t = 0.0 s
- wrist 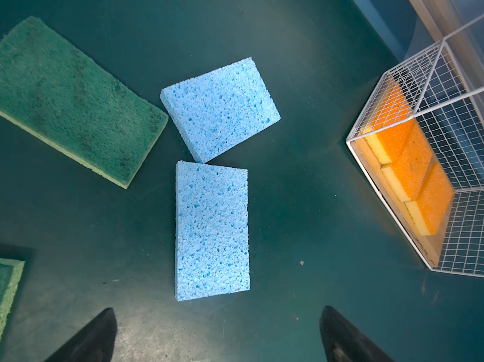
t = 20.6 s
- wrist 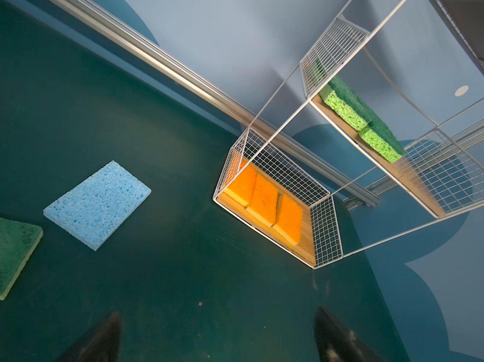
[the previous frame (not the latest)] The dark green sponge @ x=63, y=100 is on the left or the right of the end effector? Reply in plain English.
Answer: For the dark green sponge @ x=63, y=100, it's left.
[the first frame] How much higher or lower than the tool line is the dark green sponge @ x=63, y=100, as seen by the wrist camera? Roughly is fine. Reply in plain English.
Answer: Target offset 8 cm up.
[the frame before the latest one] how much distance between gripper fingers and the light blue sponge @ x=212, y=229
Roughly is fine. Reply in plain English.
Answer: 10 cm away.
